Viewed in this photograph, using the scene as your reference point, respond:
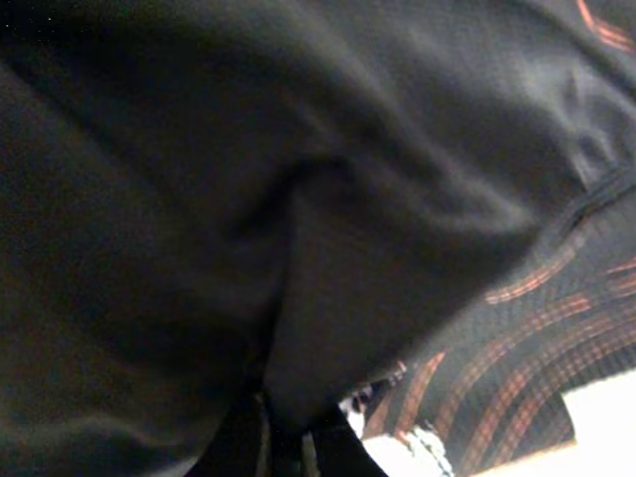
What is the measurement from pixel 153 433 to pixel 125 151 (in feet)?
0.203

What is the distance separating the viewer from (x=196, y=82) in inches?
3.23

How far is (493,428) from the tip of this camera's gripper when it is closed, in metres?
0.053

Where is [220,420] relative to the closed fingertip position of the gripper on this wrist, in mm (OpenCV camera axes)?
(-14, 7, 0)

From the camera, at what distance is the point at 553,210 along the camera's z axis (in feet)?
0.314

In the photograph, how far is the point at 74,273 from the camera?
8.4 cm

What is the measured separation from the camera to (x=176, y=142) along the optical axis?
0.084 m

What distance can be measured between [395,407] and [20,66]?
10.7 cm

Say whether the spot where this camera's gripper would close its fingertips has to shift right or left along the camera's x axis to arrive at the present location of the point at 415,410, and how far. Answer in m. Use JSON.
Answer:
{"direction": "right", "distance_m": 0.031}

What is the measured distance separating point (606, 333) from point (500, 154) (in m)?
0.053

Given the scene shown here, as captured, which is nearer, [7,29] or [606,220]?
[7,29]

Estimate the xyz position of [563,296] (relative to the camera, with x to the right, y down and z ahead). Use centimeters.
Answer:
(5.7, 1.3, 10.4)

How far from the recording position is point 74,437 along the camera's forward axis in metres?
0.091

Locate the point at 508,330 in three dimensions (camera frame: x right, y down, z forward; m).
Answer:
(0.044, 0.022, 0.104)

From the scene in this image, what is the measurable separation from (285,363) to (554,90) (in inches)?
3.13

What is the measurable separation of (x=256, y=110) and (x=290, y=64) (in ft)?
0.036

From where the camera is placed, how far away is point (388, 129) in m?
0.088

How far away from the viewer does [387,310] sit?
94mm

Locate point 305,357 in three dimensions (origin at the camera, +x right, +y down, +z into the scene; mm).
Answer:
(-3, 25, 92)

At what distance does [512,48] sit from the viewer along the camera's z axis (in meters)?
0.089

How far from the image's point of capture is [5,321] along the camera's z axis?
0.275 ft
